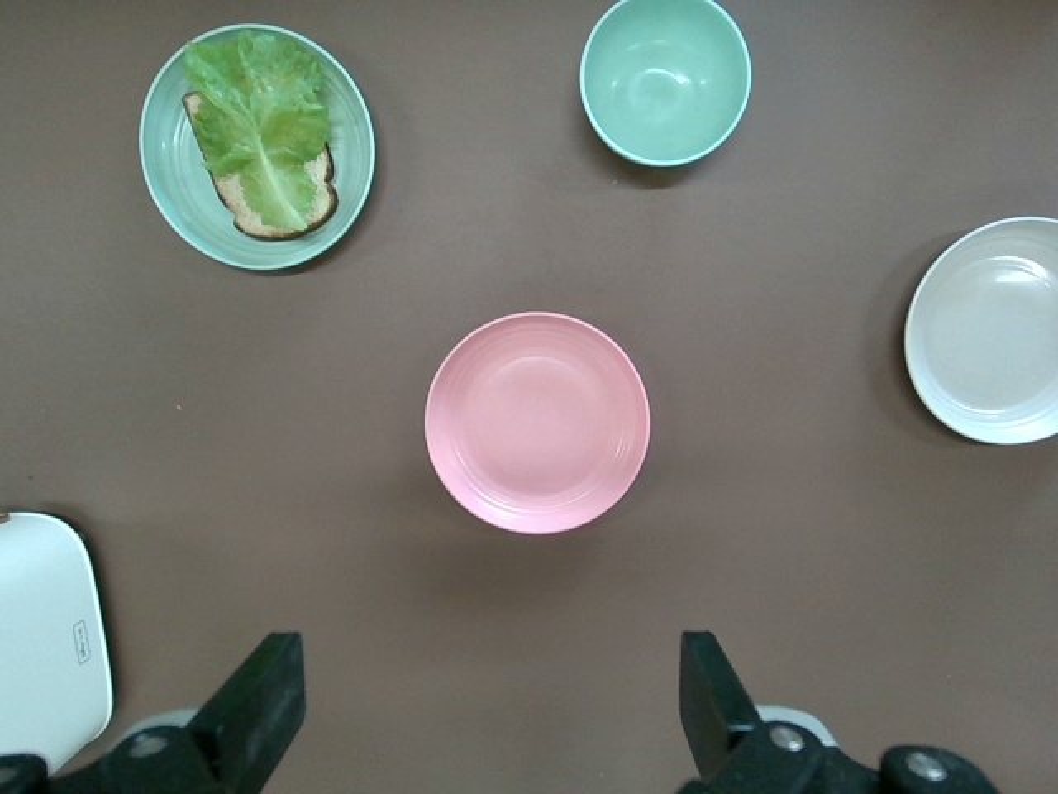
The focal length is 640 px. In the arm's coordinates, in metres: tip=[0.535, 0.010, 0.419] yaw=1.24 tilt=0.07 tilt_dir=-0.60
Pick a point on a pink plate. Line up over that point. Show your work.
Pink plate: pixel (538, 412)
Spot straight below the gripper: (531, 401)
Error right in the image ≈ 0.006 m
Error up in the image ≈ -0.011 m
Image right, in the arm's axes = (cos(yaw), sin(yaw)) = (cos(1.24), sin(1.24)) = (0.325, 0.946)
Image up, in the arm's axes = (-sin(yaw), cos(yaw)) = (-0.946, 0.325)
Move = error right × image right + error up × image up = 0.006 × (0.325, 0.946) + (-0.011) × (-0.946, 0.325) = (0.012, 0.002) m
Goal = tip + move = (0.535, 0.010) + (0.012, 0.002) = (0.547, 0.012) m
Length of the move = √(0.012² + 0.002²) = 0.012 m
Lined up before moving (within 0.02 m)? 0.012 < 0.02, so yes
